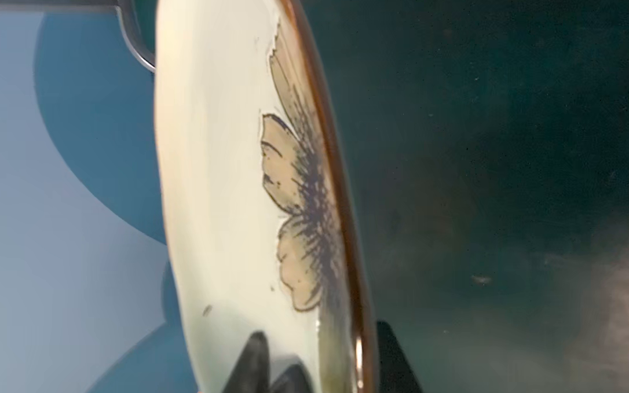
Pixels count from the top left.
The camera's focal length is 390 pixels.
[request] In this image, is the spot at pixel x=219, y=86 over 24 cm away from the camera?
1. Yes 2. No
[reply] 2
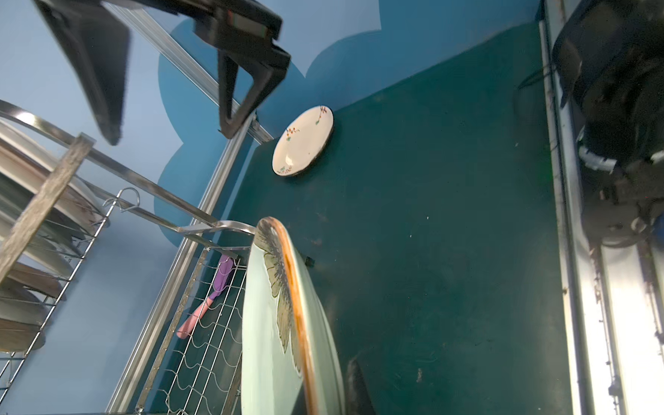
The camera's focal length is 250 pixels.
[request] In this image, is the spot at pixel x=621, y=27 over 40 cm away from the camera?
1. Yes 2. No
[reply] 2
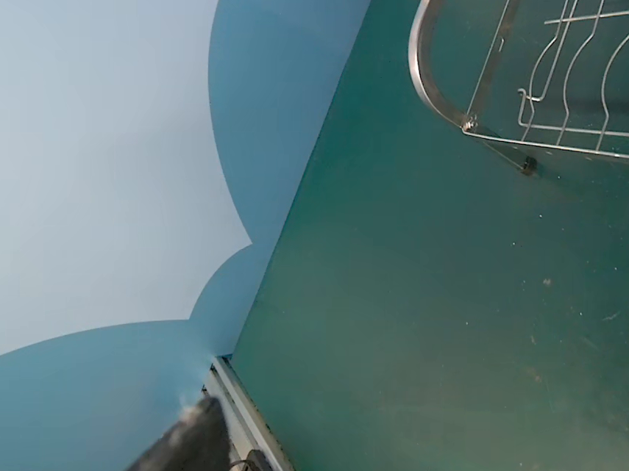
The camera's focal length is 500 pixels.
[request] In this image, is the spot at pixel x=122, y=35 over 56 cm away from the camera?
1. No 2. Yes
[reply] 2
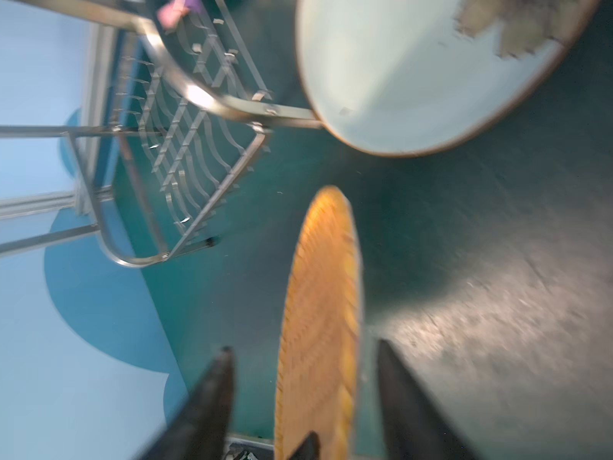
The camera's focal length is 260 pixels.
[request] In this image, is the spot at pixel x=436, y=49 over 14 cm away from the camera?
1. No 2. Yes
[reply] 2
